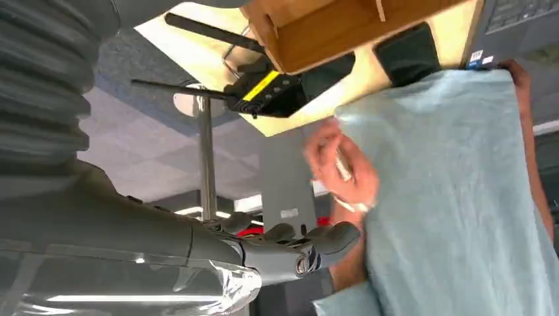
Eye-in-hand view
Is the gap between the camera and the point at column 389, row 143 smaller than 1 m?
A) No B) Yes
B
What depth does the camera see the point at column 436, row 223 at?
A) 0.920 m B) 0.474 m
B
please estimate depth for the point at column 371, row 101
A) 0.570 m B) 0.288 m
A
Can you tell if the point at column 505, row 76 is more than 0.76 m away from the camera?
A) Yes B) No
B
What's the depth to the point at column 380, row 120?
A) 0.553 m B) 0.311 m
A
